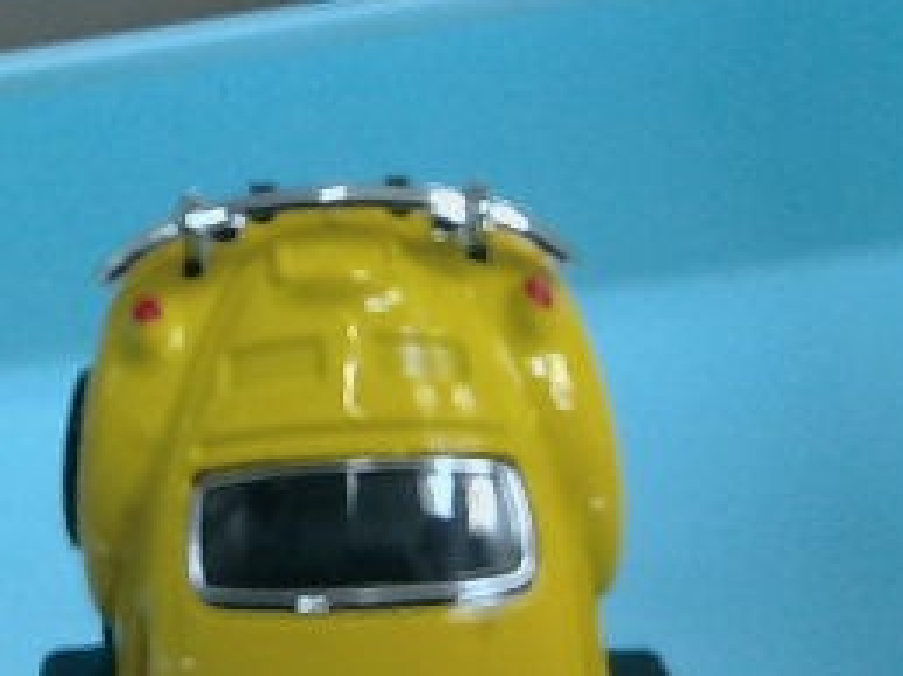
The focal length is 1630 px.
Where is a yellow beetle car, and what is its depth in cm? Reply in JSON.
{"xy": [344, 464], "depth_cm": 12.4}
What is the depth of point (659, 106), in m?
0.295
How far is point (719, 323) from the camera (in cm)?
30.2
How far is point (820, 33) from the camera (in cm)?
28.9
